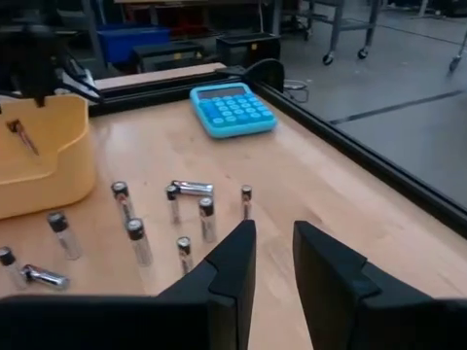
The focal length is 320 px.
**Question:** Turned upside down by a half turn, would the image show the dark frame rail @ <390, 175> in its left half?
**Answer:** yes

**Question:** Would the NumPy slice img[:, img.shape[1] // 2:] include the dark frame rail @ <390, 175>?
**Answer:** yes

